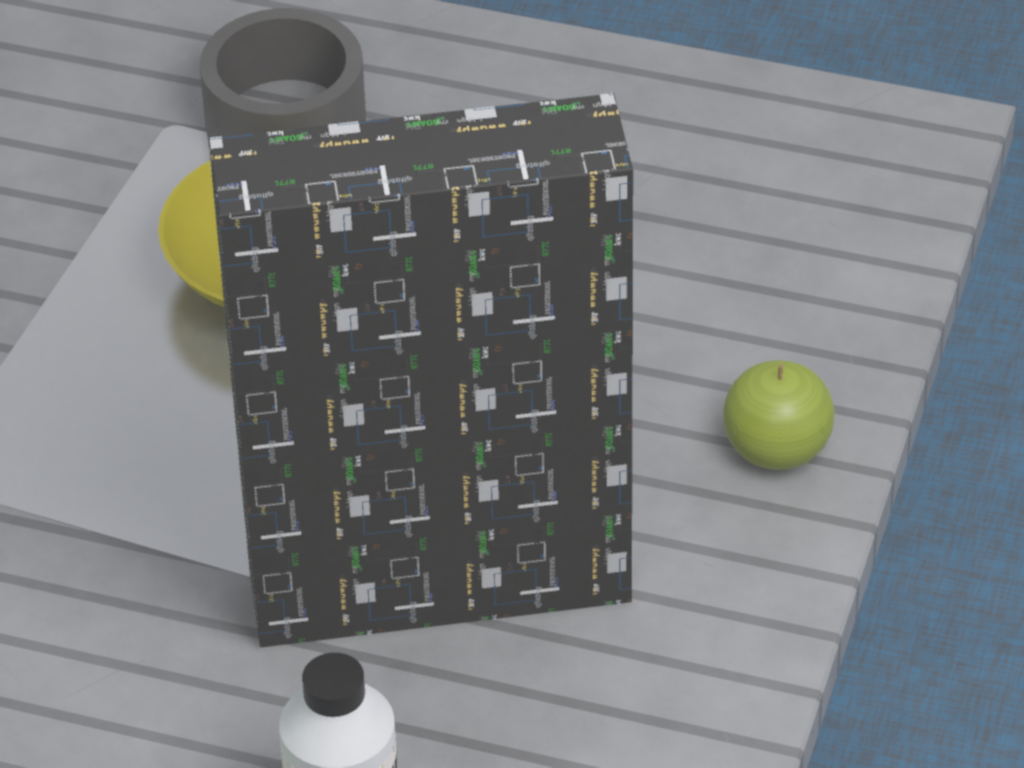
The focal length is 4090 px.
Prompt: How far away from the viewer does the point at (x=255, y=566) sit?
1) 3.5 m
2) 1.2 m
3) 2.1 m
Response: 3

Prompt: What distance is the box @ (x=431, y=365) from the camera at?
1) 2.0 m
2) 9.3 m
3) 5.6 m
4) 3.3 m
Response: 1

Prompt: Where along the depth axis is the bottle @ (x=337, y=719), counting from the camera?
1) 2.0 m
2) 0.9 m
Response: 1

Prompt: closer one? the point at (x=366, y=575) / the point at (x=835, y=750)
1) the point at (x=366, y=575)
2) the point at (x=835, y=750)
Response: 1

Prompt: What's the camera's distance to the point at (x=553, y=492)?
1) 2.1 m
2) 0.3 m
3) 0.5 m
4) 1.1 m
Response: 1

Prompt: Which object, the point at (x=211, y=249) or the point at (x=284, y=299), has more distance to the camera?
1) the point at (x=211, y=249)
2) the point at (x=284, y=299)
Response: 1

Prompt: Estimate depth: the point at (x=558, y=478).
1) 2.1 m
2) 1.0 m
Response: 1

